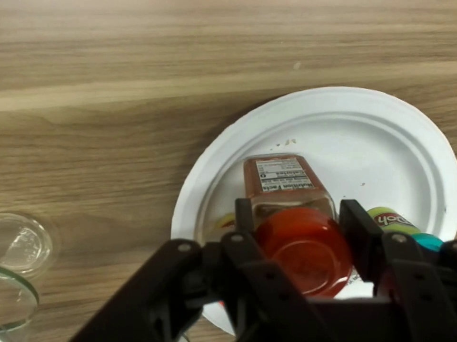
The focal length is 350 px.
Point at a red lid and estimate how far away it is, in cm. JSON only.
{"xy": [299, 236], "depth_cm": 14.4}
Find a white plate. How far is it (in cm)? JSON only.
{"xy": [375, 148], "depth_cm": 25.4}
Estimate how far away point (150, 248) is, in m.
0.264
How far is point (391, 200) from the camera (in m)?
0.275
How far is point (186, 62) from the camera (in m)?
0.215
